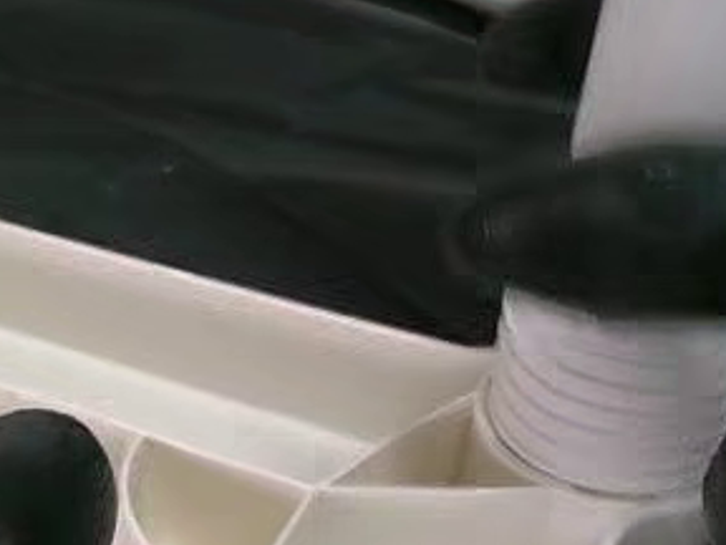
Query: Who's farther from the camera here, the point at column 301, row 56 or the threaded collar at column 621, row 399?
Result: The point at column 301, row 56
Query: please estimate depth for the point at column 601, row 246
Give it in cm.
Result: 15.6 centimeters
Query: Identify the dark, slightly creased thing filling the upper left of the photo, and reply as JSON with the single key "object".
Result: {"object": "black sheet of material"}
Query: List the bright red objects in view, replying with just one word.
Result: None
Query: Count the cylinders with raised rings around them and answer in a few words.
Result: One ringed cylinder
